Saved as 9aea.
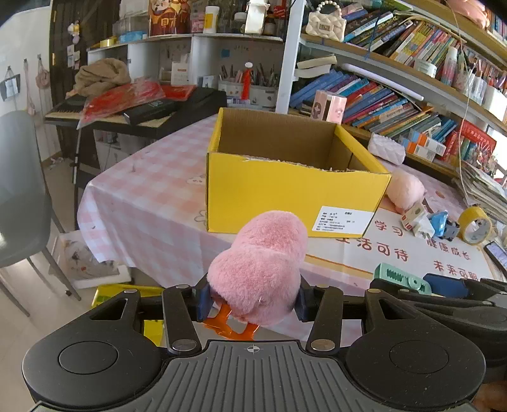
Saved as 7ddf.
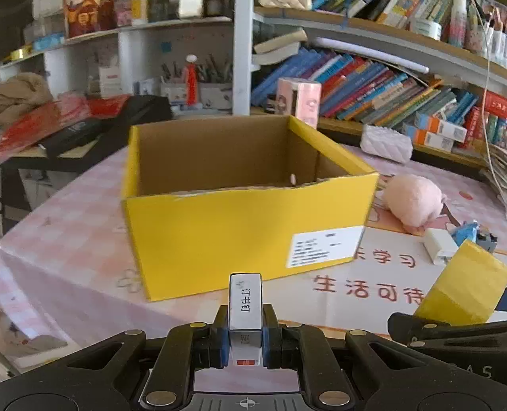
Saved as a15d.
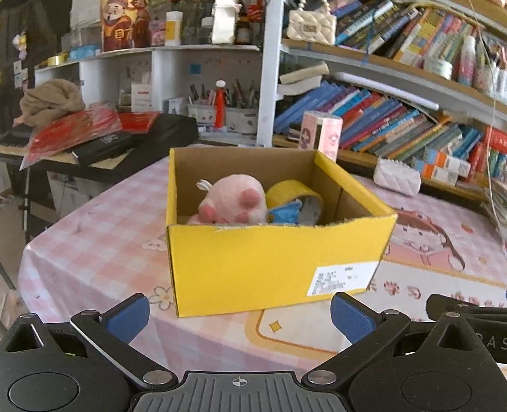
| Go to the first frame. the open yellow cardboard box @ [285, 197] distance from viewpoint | 283 mm |
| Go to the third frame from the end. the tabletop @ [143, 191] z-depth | 367 mm |
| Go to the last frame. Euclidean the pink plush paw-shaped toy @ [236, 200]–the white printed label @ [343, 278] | 153 mm |
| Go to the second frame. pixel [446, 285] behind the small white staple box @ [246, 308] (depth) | 36 mm |
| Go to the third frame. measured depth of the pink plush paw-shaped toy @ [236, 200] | 326 mm |
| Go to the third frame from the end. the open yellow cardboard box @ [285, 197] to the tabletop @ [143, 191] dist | 242 mm |
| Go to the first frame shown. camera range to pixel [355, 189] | 281 mm |
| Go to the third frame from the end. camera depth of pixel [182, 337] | 63 mm |
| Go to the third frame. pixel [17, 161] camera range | 691 mm |
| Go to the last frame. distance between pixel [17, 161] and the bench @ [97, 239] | 685 mm |
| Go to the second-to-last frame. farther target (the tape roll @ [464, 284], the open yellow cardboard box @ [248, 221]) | the open yellow cardboard box |
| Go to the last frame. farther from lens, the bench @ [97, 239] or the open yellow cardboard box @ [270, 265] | the bench |
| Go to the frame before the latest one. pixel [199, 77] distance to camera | 882 mm |
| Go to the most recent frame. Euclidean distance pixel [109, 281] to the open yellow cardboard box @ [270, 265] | 199 mm |
